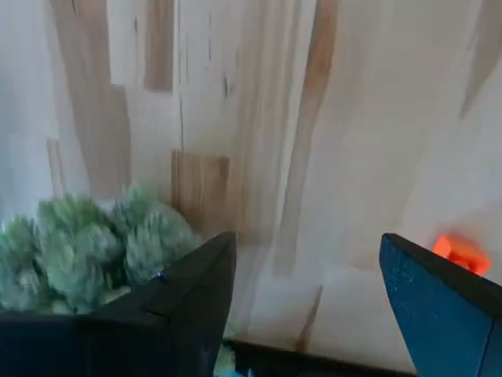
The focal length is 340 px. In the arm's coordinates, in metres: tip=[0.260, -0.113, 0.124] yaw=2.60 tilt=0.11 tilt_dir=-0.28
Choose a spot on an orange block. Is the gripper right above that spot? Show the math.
Orange block: pixel (452, 247)
Going straight down, the gripper lands at: (319, 145)
Error right in the image ≈ 0.104 m
Error up in the image ≈ -0.076 m
Image right, in the arm's axes = (cos(yaw), sin(yaw)) = (cos(2.60), sin(2.60)) = (-0.857, 0.516)
Image up, in the arm's axes = (-sin(yaw), cos(yaw)) = (-0.516, -0.857)
Move = error right × image right + error up × image up = 0.104 × (-0.857, 0.516) + (-0.076) × (-0.516, -0.857) = (-0.050, 0.119) m
New position = tip + move = (0.260, -0.113) + (-0.050, 0.119) = (0.210, 0.006) m
Length of the move = √((-0.050)² + 0.119²) = 0.129 m
Lined up (within 0.02 m)? 0.129 ≥ 0.02, so no
